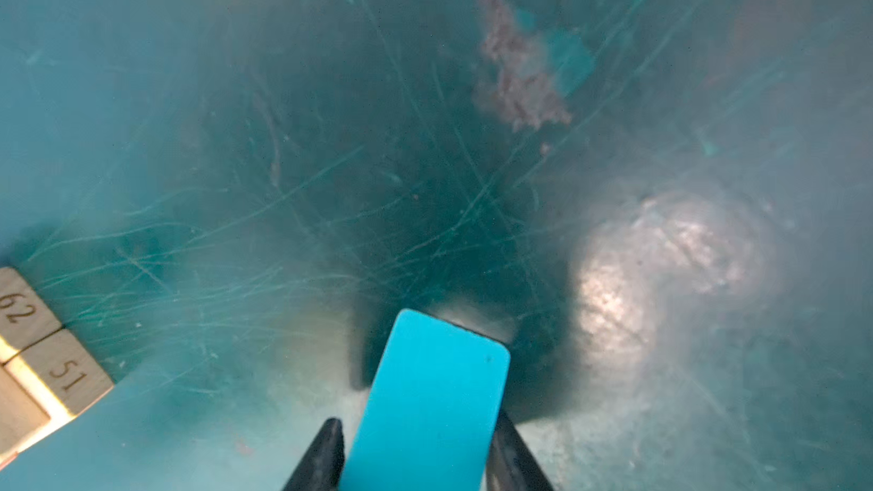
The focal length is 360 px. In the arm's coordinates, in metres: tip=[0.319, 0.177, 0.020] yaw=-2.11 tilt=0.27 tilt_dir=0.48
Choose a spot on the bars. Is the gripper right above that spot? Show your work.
Bars: at (23, 340)
Where the gripper would land: (401, 435)
Error right in the image: about -0.120 m
Error up in the image: about 0.011 m
Image right, in the arm's axes = (cos(yaw), sin(yaw)) = (cos(-2.11), sin(-2.11)) = (-0.513, -0.858)
Image up, in the arm's axes = (-sin(yaw), cos(yaw)) = (0.858, -0.513)
Move = error right * image right + error up * image up = -0.120 * (-0.513, -0.858) + 0.011 * (0.858, -0.513) = (0.071, 0.097) m
Target = tip + move = (0.319, 0.177) + (0.071, 0.097) = (0.390, 0.274) m
Distance to move = sqrt(0.071^2 + 0.097^2) = 0.120 m
Lined up (within 0.02 m)? 0.120 >= 0.02, so no
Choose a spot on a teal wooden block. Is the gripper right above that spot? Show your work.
Teal wooden block: at (430, 412)
Where the gripper would land: (401, 435)
Error right in the image: about 0.008 m
Error up in the image: about 0.015 m
Image right, in the arm's axes = (cos(yaw), sin(yaw)) = (cos(-2.11), sin(-2.11)) = (-0.513, -0.858)
Image up, in the arm's axes = (-sin(yaw), cos(yaw)) = (0.858, -0.513)
Move = error right * image right + error up * image up = 0.008 * (-0.513, -0.858) + 0.015 * (0.858, -0.513) = (0.009, -0.015) m
Target = tip + move = (0.319, 0.177) + (0.009, -0.015) = (0.328, 0.162) m
Distance to move = sqrt(0.009^2 + (-0.015)^2) = 0.017 m
Lined up (within 0.02 m)? 0.017 < 0.02, so yes
